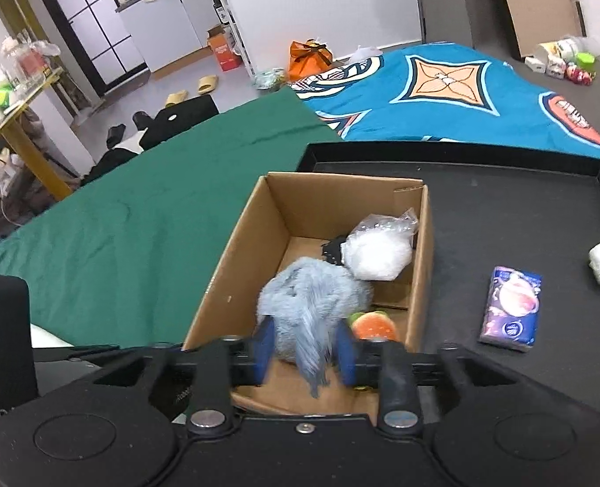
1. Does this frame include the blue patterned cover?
Yes.
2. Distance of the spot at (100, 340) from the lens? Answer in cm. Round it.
38
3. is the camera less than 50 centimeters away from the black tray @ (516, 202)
Yes.
